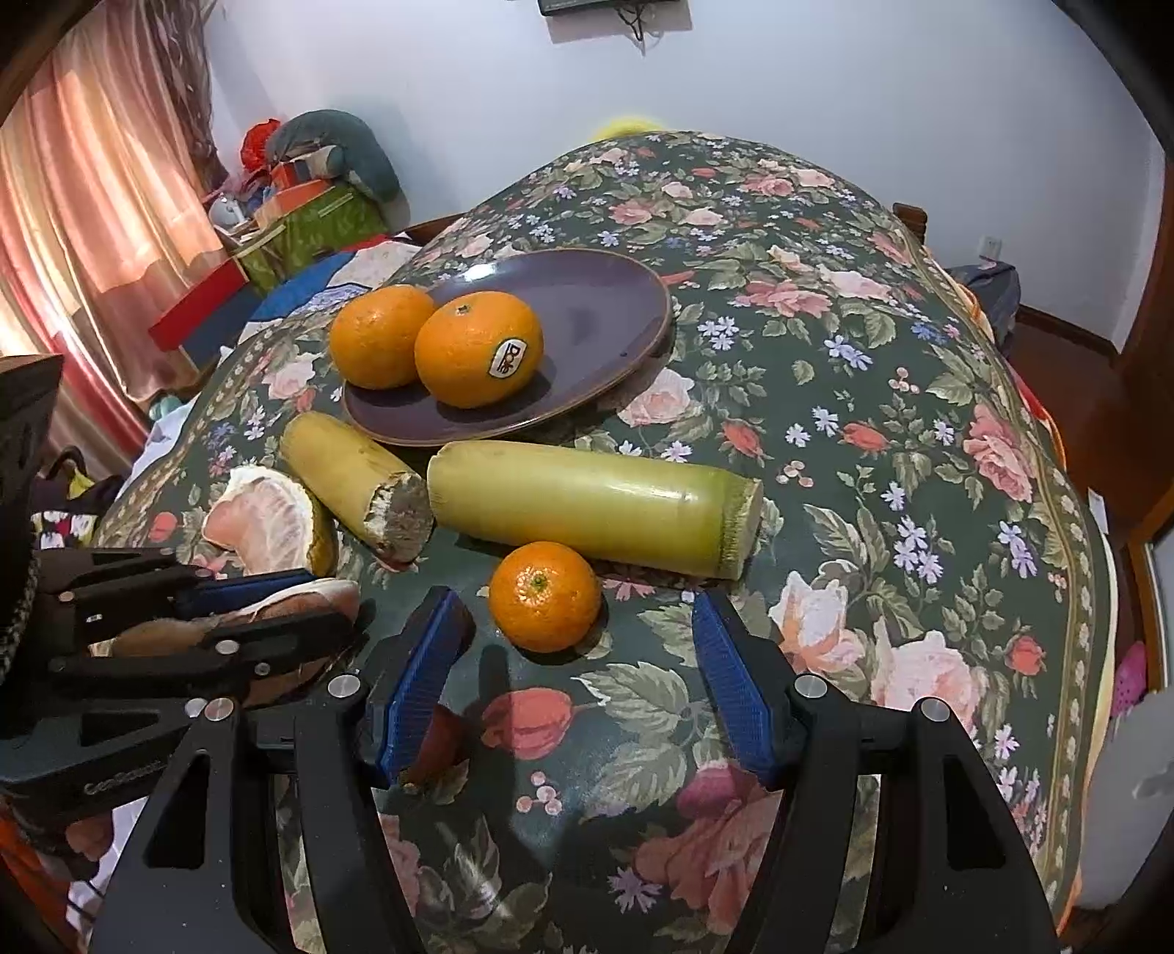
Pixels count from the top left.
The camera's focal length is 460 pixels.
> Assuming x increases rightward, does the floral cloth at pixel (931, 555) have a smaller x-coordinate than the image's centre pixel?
No
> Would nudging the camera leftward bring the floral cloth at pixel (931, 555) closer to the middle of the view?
No
